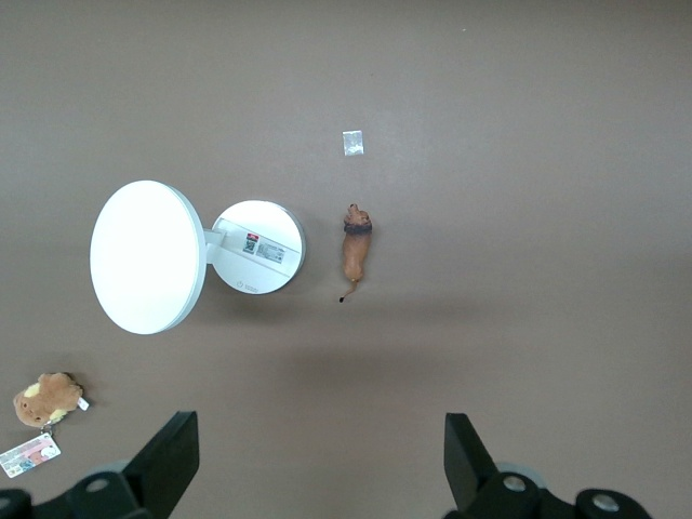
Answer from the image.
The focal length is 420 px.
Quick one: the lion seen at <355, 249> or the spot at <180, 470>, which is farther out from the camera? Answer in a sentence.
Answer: Comparing the spot at <180, 470> with the lion seen at <355, 249>, the object at greater depth is the lion seen at <355, 249>.
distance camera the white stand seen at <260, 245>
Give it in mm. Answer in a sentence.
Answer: In this image, the depth of the white stand seen at <260, 245> is roughly 527 mm.
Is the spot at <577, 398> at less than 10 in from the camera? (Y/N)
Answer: N
